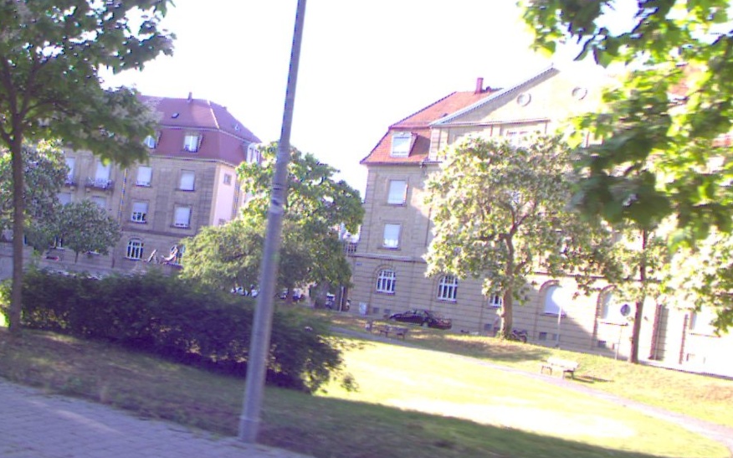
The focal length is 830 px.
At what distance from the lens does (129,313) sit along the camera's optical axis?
1112 cm

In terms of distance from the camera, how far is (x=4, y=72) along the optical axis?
10.8 metres

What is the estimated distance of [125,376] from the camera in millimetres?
8813

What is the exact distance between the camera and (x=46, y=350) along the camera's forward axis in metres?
9.61

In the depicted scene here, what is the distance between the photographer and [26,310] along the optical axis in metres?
12.3

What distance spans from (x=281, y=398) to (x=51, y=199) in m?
73.2

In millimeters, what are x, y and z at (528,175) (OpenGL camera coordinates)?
(8380, 2697, -46591)

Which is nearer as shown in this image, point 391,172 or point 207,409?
point 207,409

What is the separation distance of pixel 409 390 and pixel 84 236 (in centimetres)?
5574

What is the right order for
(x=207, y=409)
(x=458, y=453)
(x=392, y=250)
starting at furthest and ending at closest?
(x=392, y=250) > (x=207, y=409) > (x=458, y=453)

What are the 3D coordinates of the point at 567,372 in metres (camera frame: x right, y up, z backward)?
(9.09, -6.41, -39.96)

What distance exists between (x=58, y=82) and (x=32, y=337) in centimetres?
345

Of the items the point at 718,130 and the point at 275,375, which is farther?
the point at 275,375

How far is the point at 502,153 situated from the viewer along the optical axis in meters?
45.9

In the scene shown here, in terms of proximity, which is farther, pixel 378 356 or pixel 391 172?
pixel 391 172

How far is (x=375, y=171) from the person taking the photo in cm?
8156

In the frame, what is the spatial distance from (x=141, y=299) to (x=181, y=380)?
2.36m

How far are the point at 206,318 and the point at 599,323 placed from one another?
57.5m

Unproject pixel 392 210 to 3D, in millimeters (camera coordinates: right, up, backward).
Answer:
(2214, 1621, -80069)

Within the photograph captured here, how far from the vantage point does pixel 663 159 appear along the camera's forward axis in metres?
11.8

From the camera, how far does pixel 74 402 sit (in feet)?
25.1

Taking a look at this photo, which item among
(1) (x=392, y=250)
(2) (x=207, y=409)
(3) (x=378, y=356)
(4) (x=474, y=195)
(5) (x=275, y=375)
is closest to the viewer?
(2) (x=207, y=409)

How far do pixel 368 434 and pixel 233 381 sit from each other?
290 centimetres
